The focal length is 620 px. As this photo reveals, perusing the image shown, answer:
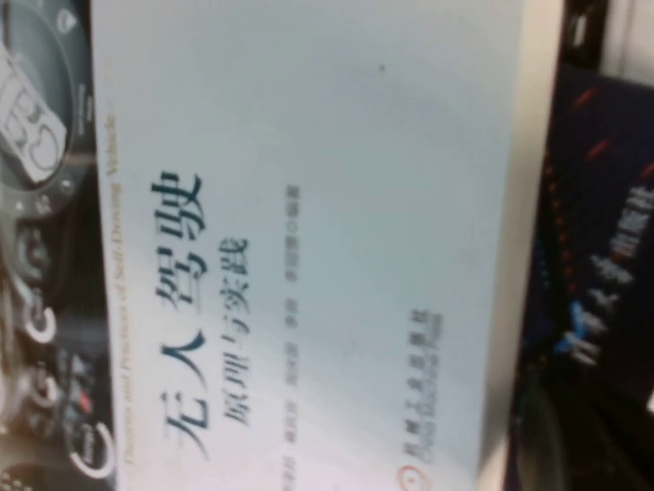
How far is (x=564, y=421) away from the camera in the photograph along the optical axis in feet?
0.317

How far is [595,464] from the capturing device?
0.085 m

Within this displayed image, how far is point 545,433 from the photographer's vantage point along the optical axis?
0.102m

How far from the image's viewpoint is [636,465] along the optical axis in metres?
0.087

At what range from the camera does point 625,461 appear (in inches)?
3.36

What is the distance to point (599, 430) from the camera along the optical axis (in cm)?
9.4
